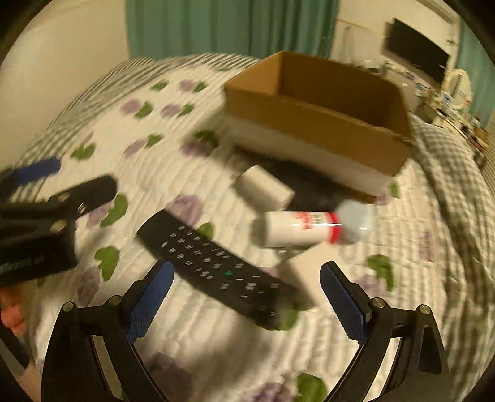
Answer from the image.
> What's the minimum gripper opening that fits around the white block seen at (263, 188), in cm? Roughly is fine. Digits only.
4
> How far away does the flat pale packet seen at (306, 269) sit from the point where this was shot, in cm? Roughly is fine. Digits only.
15
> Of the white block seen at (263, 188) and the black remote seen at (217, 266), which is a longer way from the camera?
white block
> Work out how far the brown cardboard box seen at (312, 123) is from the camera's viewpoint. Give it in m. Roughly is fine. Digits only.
0.16
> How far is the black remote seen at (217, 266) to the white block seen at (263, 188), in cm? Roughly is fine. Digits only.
9
